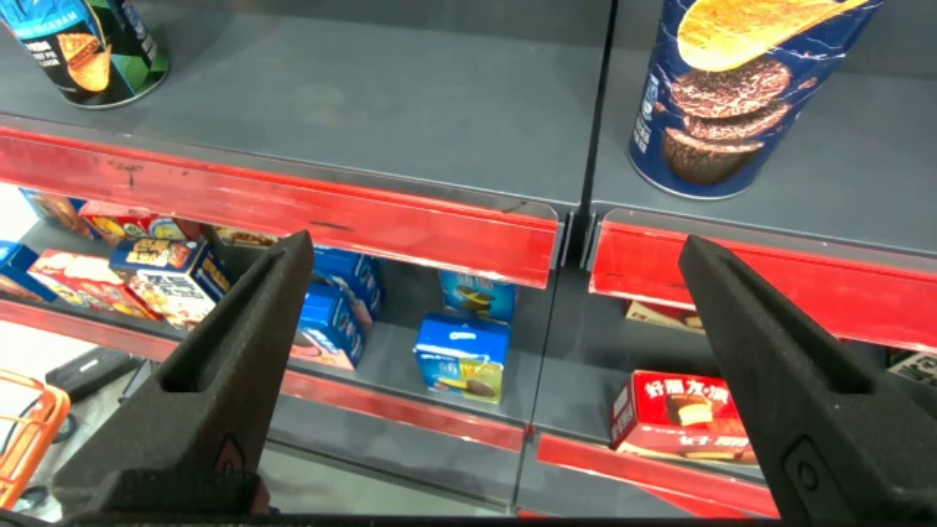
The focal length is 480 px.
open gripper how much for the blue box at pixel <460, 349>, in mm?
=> 98
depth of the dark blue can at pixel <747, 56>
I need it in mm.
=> 193
